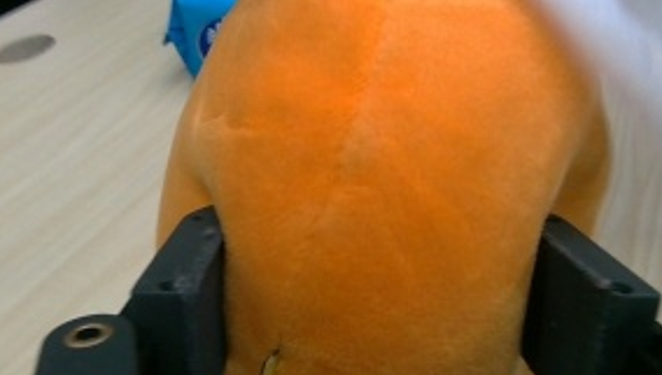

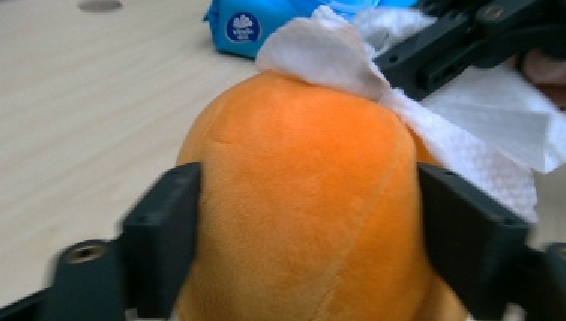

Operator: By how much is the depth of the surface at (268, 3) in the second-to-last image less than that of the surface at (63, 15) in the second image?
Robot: 11.0 inches
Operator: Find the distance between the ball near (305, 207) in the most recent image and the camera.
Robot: 3.0 inches
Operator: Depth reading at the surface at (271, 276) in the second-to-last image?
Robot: 2.9 inches
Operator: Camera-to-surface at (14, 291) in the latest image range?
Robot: 5.7 inches
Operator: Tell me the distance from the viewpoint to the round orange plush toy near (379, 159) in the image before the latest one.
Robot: 2.8 inches
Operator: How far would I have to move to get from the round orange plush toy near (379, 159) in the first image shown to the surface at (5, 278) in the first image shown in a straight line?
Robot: 8.8 inches
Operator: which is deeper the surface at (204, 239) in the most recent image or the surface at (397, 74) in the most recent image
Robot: The surface at (397, 74) in the most recent image
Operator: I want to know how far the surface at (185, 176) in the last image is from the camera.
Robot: 3.2 inches
